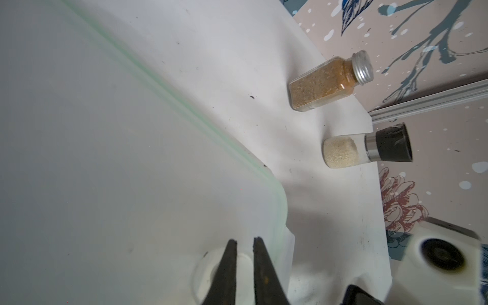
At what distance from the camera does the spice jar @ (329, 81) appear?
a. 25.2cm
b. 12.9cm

a

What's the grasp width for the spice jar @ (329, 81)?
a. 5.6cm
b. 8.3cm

a

